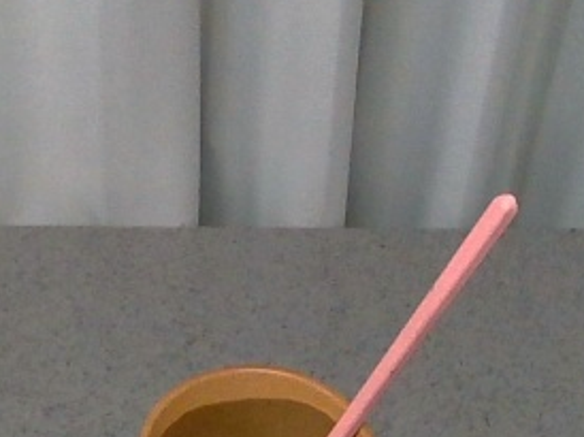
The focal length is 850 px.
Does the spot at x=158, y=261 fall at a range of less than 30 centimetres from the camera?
No

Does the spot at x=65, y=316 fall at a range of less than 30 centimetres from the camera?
No

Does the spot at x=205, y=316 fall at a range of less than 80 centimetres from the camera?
Yes

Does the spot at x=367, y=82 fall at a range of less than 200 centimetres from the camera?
Yes

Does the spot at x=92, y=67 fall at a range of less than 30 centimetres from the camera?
No

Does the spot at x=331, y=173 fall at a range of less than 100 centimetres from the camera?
Yes

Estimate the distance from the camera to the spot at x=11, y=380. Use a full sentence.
From where the picture was taken, the spot at x=11, y=380 is about 48.3 centimetres away.

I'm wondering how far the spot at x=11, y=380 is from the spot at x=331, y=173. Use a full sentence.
The Euclidean distance from the spot at x=331, y=173 to the spot at x=11, y=380 measures 27.4 centimetres.

